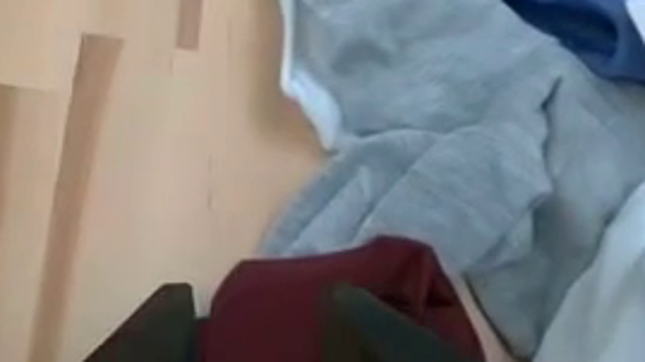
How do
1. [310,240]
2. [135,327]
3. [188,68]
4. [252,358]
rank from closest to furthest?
[135,327], [252,358], [310,240], [188,68]

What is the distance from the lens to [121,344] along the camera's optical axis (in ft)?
0.270

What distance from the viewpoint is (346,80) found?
0.899 feet

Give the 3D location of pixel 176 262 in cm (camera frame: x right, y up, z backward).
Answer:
(-4.9, -2.7, -25.7)

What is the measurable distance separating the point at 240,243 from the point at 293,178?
32 millimetres

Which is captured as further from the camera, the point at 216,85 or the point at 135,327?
the point at 216,85

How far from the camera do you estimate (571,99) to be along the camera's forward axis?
286 mm

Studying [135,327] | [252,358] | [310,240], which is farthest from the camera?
[310,240]

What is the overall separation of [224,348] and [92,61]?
128mm

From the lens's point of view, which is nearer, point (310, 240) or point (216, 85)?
point (310, 240)

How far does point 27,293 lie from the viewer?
0.238 m

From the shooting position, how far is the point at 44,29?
10.78 inches

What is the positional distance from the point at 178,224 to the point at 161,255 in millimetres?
13

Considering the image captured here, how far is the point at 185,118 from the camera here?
0.277 metres

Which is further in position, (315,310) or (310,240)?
(310,240)

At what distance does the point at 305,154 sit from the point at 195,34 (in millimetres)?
62

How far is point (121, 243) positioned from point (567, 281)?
0.149 m

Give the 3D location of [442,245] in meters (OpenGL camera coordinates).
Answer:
(0.035, -0.020, -0.249)

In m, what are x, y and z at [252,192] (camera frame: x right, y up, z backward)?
(-0.025, -0.004, -0.274)

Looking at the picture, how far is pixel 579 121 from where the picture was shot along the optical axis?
28.3 centimetres

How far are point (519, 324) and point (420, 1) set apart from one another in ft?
0.389

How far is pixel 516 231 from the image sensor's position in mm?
259

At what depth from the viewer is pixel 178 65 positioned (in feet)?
0.932
